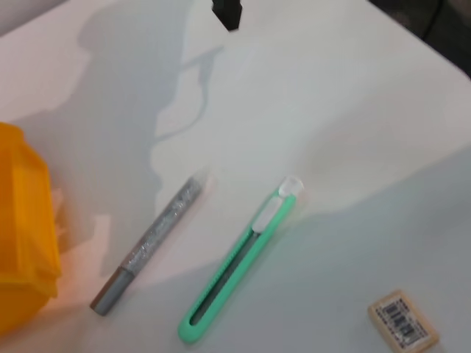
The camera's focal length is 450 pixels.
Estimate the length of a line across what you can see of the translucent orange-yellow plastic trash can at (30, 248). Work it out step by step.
Actual size ≈ 12.6 cm
Endpoints: (30, 148), (30, 318)
Apparent size = 318 − 148 = 170 px
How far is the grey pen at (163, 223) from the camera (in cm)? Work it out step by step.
Actual size ≈ 12.5 cm
Endpoints: (95, 311), (206, 170)
Apparent size = √((206 − 95)² + (311 − 170)²) = 179 px
Depth = focal length × actual size / apparent size = 450 × 12.5 / 179 = 31.4 cm
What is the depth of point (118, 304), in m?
0.303
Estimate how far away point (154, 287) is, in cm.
30.2
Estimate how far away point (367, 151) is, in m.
0.312
